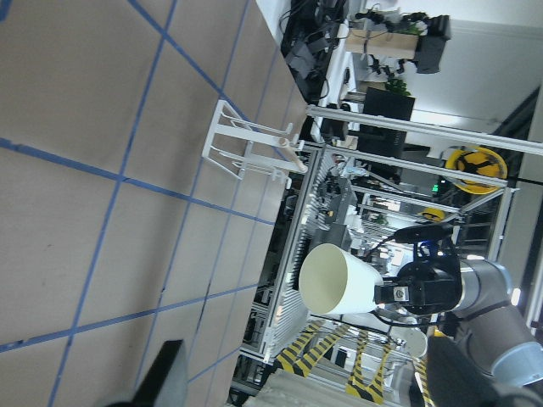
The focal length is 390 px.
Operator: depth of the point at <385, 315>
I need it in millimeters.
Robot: 526 mm
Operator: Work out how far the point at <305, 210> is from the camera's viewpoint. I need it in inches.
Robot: 83.3 in
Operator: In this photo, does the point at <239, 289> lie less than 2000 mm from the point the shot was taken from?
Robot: yes
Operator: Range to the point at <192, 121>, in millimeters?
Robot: 771 mm
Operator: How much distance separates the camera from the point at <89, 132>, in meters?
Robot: 0.529 m
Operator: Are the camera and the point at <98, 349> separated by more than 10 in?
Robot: yes
